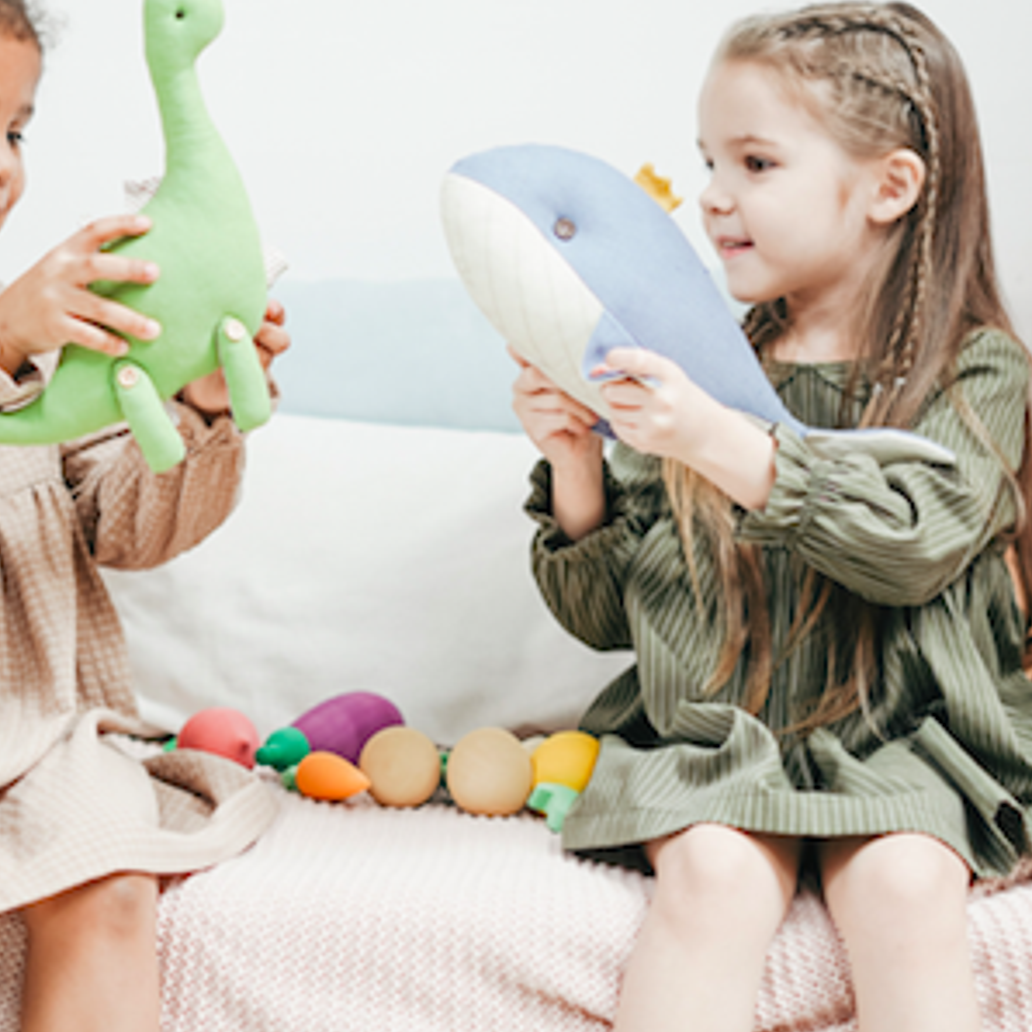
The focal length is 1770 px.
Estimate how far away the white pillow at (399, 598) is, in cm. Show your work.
Edge pixels: (126, 638), (629, 661)
Actual span ≈ 37.1 cm
Span in the image = sqrt((629 - 126)^2 + (661 - 638)^2) = 504 px
Depth = focal length * actual span / span in the image = 1770 * 37.1 / 504 = 130.3 cm
